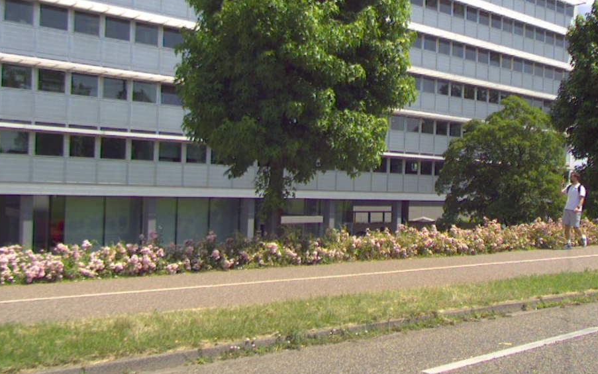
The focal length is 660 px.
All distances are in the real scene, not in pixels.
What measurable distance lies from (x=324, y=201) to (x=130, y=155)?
52.1 ft

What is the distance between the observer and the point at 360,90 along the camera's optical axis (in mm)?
13425

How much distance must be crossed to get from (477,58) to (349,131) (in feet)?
164

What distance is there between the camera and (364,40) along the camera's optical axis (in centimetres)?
1252

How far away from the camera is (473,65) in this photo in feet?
191

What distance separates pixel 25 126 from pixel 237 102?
2630cm

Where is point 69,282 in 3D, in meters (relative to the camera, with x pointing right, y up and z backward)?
(-3.38, -1.35, -9.91)

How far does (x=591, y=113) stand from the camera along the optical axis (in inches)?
754

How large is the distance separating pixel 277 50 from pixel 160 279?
13.6 feet

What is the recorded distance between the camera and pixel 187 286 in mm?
9352

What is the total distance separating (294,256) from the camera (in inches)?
480

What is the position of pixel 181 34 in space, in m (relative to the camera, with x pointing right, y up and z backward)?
(-2.49, 3.11, -14.08)

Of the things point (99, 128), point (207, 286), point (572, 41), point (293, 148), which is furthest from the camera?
point (99, 128)

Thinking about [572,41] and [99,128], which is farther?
[99,128]

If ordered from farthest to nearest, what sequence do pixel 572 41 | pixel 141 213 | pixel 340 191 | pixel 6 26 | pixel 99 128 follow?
pixel 340 191 > pixel 141 213 > pixel 99 128 > pixel 6 26 > pixel 572 41

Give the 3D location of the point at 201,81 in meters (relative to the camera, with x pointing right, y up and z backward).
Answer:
(-1.76, 1.83, -12.02)

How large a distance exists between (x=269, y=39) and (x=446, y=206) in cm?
3190

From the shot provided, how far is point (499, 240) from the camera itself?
1484 cm

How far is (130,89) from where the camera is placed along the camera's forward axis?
3959 cm

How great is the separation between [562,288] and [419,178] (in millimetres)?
45801

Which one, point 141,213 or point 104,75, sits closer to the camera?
point 104,75

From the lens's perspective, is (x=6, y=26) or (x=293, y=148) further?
(x=6, y=26)

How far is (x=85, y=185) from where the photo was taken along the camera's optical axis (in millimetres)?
38165
